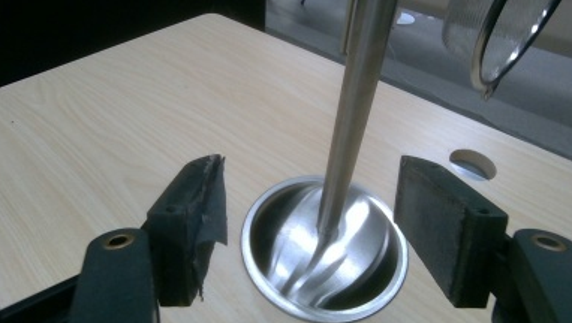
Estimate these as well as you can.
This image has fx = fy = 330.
Straight-line distance, the spot at 279,222 to the spot at 250,295? I need it in centimetres. A rough figure will do. Leave out the unit.
7

Nearer to camera: the spot at 102,80, or the spot at 309,320?
spot at 309,320

Checking: how far is the spot at 250,295 from my camera right now? I need it in centimetres. A rough figure will do. Leave out the unit.
26

How much distance separates the camera from the spot at 279,222? I need it in centimetres. A rough figure will do. Leave out the unit.
30

Checking: how far is the spot at 481,6 from my camera right now? I need it in centimetres. A rough figure will do. Leave out the unit.
10

How far is the spot at 309,320 located from the spot at 481,6? I need it in centimetres. A rough figure will do. Leave out the unit.
23

